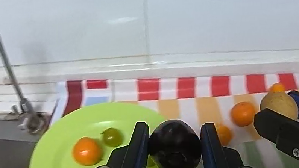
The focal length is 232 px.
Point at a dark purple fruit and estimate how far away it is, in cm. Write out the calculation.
Pixel: (174, 148)
Endpoints: (155, 163), (195, 132)
Apparent size = sqrt((195 - 155)^2 + (163 - 132)^2) = 51 px
Actual size ≈ 2.6 cm
Distance = focal length * actual size / apparent size = 232 * 2.6 / 51 = 11.8 cm
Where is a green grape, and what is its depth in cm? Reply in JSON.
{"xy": [112, 136], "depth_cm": 30.7}
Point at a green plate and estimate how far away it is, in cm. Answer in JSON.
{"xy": [53, 164], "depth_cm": 27.3}
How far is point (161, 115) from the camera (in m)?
0.350
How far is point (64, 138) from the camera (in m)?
0.312
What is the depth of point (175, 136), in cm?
11.1
